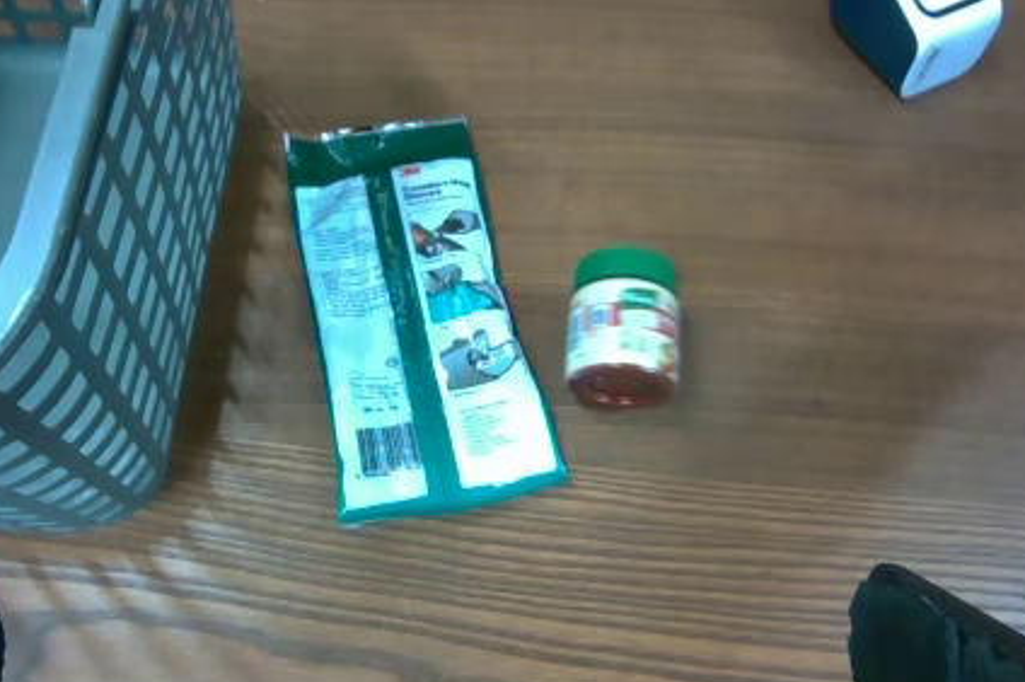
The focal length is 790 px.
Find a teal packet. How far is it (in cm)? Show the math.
Position in the image: (438, 409)
Endpoints: (317, 332), (505, 302)
Apparent span = √((505 - 317)² + (332 - 302)²) = 190 px
Physical span ≈ 12.3 cm
Distance from the camera = focal length · physical span / apparent span = 790 · 12.3 / 190 = 51.1 cm
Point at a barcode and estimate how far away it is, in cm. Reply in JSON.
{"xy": [385, 443], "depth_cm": 47.2}
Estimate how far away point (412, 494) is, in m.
0.459
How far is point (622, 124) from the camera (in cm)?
61.1
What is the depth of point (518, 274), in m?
0.547
